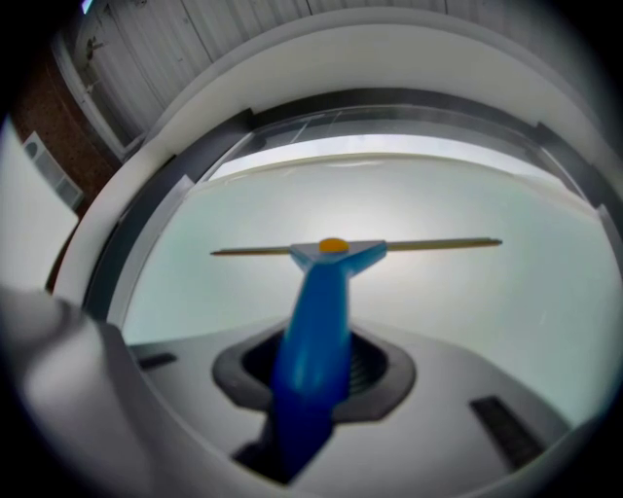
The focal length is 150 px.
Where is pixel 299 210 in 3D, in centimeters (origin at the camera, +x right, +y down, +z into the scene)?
(-2.1, -4.9, 20.2)

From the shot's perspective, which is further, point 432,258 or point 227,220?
point 227,220

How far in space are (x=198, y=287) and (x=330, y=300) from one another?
0.212 m

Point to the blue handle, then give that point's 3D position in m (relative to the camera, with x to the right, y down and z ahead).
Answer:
[313,330], at (0.000, 0.042, 0.066)

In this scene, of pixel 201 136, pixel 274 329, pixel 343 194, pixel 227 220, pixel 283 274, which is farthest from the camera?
pixel 201 136

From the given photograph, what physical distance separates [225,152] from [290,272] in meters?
0.679

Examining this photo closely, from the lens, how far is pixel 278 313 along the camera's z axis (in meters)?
0.139

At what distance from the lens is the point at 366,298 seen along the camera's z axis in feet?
0.404

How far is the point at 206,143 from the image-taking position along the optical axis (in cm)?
43.0

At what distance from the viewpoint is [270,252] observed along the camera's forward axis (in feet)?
0.543

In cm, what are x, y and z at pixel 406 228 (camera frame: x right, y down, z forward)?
(10.2, -1.9, 14.7)

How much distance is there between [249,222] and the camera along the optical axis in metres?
0.219

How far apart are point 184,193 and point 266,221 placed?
1.456 ft

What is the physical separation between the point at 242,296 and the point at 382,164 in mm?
279

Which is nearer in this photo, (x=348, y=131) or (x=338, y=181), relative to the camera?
(x=338, y=181)

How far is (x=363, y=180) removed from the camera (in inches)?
7.94

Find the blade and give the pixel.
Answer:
(428, 243)

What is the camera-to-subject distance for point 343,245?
0.378 ft

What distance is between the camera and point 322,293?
0.082 meters
